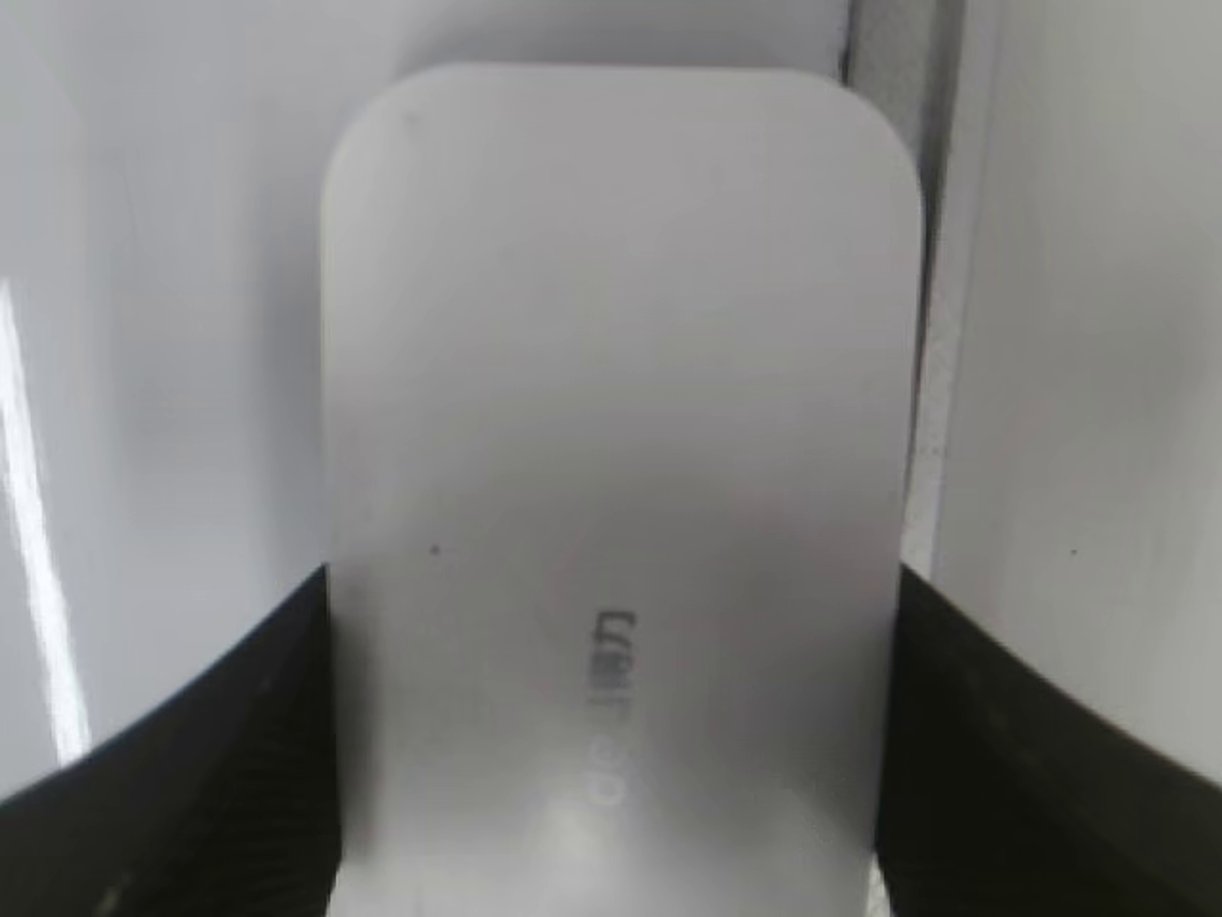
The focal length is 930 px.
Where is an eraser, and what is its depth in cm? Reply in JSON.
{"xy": [611, 421], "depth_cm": 9.3}
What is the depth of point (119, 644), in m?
0.14
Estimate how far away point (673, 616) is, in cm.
9.6
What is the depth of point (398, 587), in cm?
9.6
